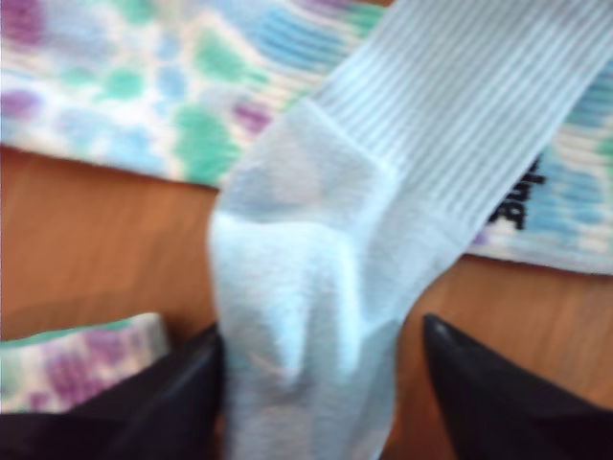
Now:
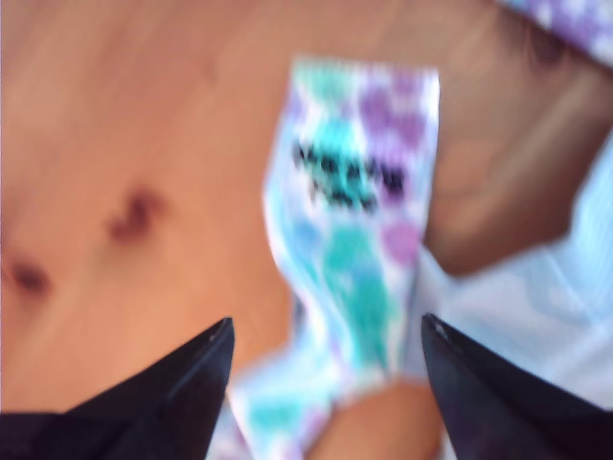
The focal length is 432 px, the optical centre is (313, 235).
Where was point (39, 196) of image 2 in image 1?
out of view
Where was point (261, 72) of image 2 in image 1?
out of view
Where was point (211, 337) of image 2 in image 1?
on the gripper
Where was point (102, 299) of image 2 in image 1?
out of view
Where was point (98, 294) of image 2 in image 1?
out of view
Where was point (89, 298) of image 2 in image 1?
out of view
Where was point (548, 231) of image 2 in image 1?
out of view
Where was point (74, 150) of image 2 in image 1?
out of view
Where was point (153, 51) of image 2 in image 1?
out of view
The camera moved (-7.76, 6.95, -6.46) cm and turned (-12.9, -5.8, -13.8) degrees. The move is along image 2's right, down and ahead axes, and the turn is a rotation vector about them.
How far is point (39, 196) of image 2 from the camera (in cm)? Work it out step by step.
Match in image 1: out of view, so can't triangulate
Estimated depth ~ 24.2 cm
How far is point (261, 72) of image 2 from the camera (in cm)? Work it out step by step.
Match in image 1: out of view, so can't triangulate
Estimated depth ~ 22.0 cm
